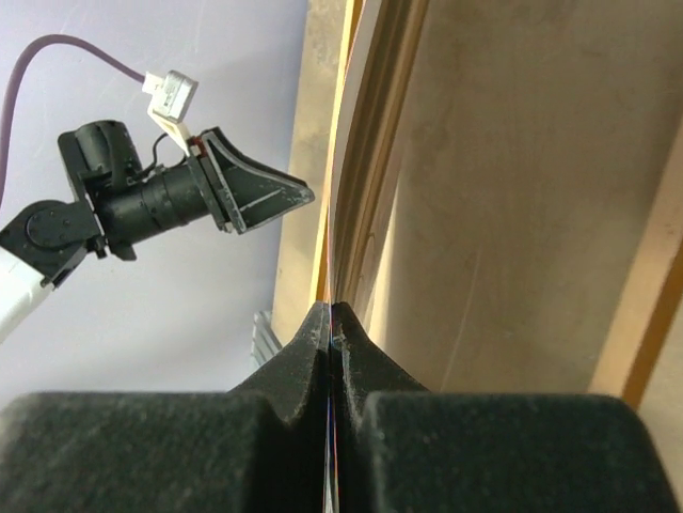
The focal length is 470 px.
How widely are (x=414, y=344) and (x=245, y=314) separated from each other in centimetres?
41.7

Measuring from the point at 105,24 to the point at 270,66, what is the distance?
0.644ft

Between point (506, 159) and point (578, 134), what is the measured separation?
0.050m

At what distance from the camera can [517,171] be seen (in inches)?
11.14

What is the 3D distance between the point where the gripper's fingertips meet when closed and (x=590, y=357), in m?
0.165

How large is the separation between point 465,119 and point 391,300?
163 millimetres

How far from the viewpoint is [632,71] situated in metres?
0.221

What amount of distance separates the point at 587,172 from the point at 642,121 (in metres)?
0.034

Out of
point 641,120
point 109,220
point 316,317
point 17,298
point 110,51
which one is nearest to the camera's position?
point 316,317

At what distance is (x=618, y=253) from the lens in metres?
0.227

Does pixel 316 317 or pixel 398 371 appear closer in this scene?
pixel 398 371

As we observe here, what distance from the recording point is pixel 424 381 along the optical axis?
362 millimetres

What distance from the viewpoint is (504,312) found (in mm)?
292

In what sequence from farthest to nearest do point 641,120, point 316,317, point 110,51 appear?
point 110,51, point 641,120, point 316,317

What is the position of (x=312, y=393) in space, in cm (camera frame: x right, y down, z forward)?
(-0.5, 2.4, 7.9)

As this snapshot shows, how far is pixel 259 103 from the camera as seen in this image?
0.621m

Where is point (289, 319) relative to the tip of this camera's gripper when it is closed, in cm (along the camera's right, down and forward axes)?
(-6.7, 6.7, 47.8)

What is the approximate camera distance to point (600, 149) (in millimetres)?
236

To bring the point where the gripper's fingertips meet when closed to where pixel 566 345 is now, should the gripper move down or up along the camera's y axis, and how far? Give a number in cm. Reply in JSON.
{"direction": "down", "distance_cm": 3.1}

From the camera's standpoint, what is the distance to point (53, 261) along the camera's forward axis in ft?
1.332

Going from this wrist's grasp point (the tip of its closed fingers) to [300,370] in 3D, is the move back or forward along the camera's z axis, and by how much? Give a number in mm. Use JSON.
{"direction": "back", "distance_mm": 61}

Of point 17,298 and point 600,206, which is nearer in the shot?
point 600,206

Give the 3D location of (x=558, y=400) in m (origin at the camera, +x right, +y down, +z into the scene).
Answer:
(0.016, 0.011, 0.034)

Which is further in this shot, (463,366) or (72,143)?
(72,143)

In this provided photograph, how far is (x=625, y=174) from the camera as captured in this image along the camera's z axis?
0.734 ft

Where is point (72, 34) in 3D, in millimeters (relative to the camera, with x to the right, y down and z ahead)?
(-296, -243, 504)
